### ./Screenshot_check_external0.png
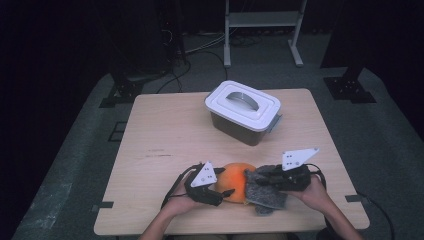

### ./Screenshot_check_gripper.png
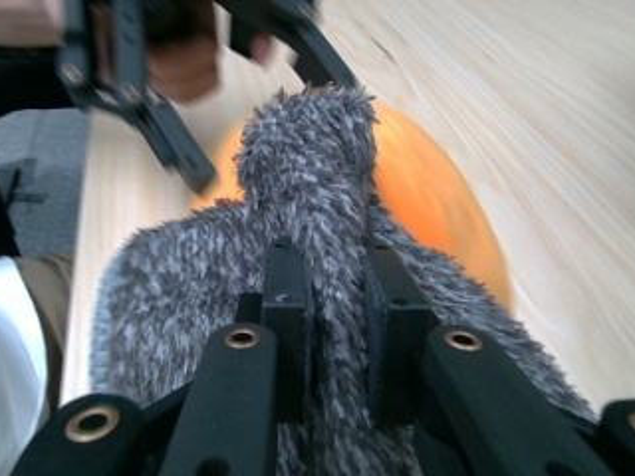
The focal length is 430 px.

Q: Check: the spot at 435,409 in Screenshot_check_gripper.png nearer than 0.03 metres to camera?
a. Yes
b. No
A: b
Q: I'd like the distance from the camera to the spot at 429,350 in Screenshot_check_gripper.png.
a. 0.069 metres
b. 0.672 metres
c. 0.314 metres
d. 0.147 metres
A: a
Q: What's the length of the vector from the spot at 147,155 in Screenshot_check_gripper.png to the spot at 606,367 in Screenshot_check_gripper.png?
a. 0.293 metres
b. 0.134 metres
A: a
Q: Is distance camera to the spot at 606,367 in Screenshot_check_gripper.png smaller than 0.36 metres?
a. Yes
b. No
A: a
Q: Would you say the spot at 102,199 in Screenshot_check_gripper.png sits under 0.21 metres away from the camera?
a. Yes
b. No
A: b
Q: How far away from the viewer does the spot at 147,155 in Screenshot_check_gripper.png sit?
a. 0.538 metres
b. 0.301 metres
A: b
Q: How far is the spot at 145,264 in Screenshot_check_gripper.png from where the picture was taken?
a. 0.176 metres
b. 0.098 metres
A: b
